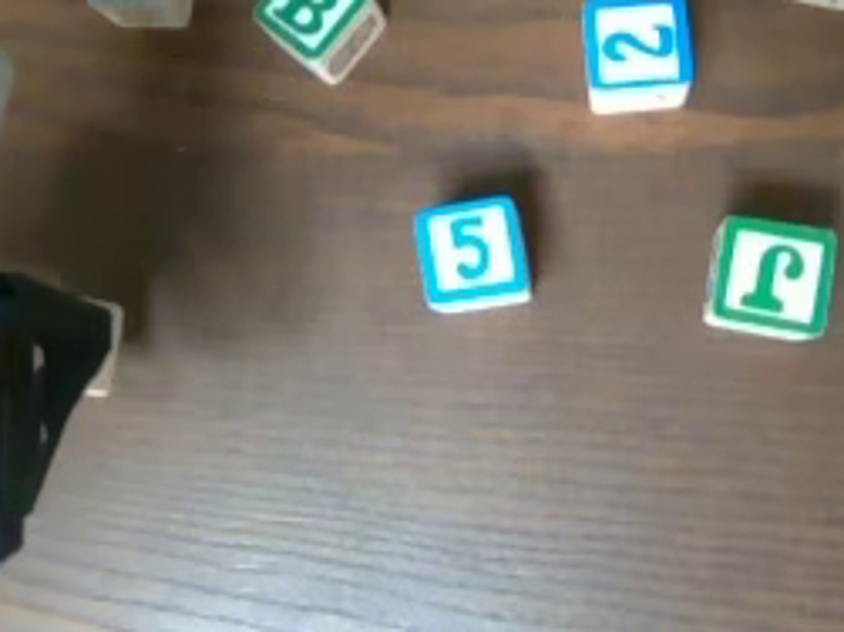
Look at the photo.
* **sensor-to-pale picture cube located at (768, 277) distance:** 12 inches
